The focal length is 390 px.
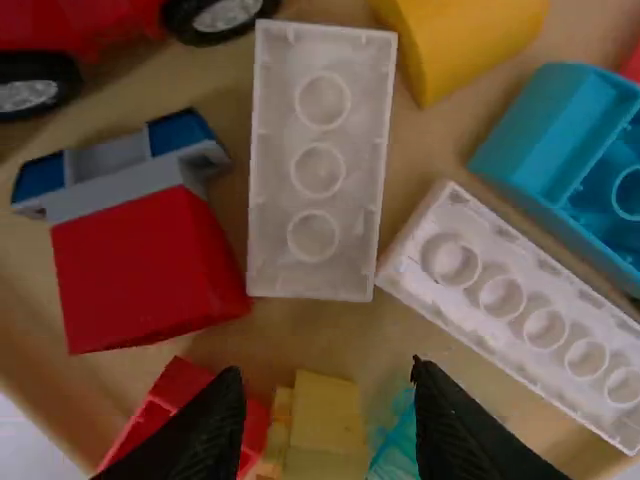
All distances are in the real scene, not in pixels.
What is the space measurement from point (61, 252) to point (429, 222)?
85 millimetres

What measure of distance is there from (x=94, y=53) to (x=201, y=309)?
60 millimetres

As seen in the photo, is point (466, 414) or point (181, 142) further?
point (181, 142)

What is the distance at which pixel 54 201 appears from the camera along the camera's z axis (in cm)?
8.7

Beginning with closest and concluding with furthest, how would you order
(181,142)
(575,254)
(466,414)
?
(466,414) → (181,142) → (575,254)

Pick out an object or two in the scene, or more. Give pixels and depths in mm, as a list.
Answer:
- yellow block (326,412): 100 mm
- red block (145,265): 82 mm

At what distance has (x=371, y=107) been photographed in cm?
9.0

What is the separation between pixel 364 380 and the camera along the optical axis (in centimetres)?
11.9

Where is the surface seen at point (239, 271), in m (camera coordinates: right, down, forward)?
(-0.025, 0.008, 0.109)

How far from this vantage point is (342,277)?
0.325ft

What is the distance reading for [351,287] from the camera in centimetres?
10.0

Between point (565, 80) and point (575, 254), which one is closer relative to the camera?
point (565, 80)

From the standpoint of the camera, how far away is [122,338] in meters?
0.080

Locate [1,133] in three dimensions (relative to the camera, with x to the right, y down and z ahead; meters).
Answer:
(-0.083, -0.028, 0.099)

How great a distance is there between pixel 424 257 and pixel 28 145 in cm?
10.6

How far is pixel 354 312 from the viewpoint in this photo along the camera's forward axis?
0.374 ft

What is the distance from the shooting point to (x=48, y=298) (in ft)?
0.358

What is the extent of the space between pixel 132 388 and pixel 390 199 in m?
0.094
